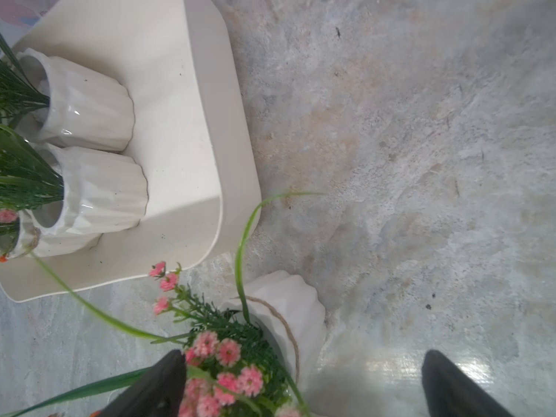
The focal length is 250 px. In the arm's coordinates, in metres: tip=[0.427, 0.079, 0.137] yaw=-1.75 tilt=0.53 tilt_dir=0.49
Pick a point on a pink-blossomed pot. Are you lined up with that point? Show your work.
Pink-blossomed pot: at (102, 205)
Where the gripper would land: (361, 276)
Gap right in the picture ≈ -0.261 m
Gap up in the picture ≈ 0.056 m
Picture right, in the arm's axes = (cos(yaw), sin(yaw)) = (cos(-1.75), sin(-1.75)) = (-0.178, -0.984)
Picture up, in the arm's axes = (-sin(yaw), cos(yaw)) = (0.984, -0.178)
Move = gap right × picture right + gap up × picture up = -0.261 × (-0.178, -0.984) + 0.056 × (0.984, -0.178) = (0.102, 0.247) m
Goal = tip + move = (0.427, 0.079) + (0.102, 0.247) = (0.529, 0.326) m
Distance to move = √(0.102² + 0.247²) = 0.267 m
Lined up (within 0.02 m)? 0.267 ≥ 0.02, so no
